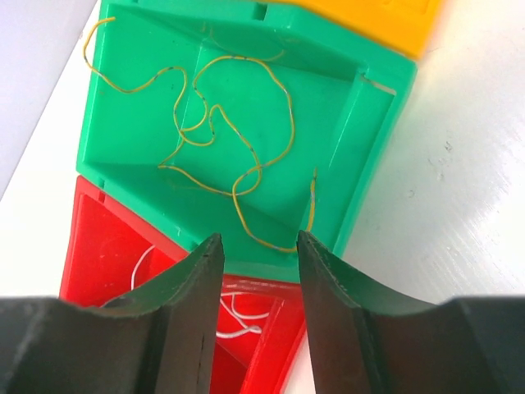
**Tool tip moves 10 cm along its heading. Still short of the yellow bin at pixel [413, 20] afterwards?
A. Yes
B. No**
B. No

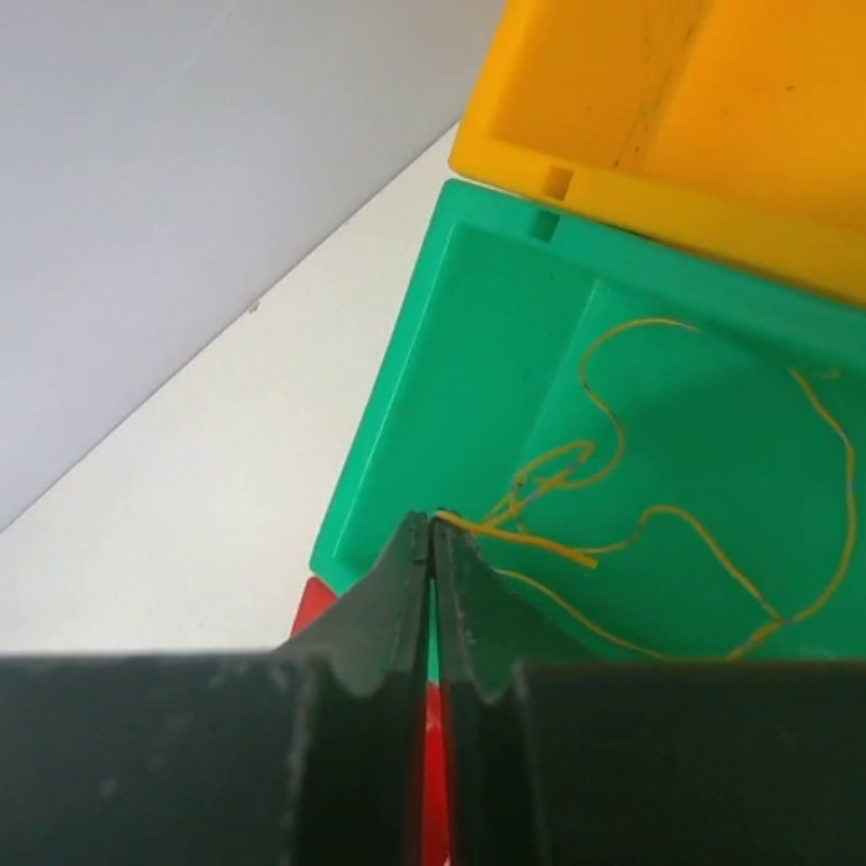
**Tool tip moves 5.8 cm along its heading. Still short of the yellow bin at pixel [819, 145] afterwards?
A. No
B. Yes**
B. Yes

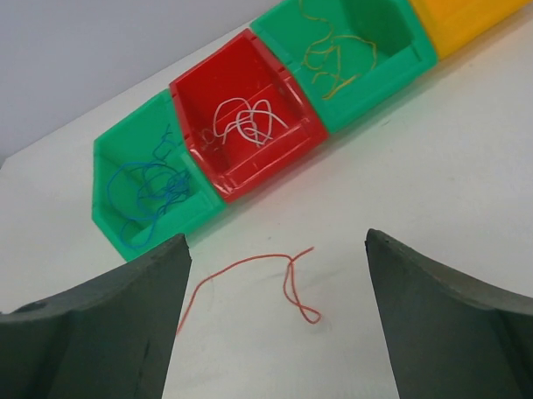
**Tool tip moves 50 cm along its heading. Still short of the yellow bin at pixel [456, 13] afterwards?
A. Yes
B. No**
B. No

